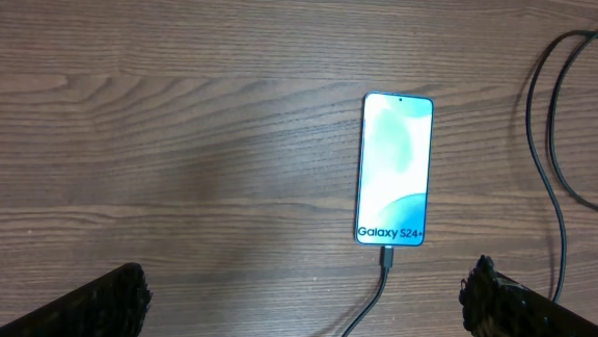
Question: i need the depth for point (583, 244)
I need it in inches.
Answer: 15.1 in

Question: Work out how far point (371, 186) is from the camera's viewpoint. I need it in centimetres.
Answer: 34.7 cm

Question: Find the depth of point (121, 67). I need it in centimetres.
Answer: 32.8 cm

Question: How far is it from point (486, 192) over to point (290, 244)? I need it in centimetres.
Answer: 22.6 cm

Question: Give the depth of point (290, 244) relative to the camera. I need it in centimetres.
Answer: 34.7 cm

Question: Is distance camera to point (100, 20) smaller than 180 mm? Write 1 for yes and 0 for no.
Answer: 0

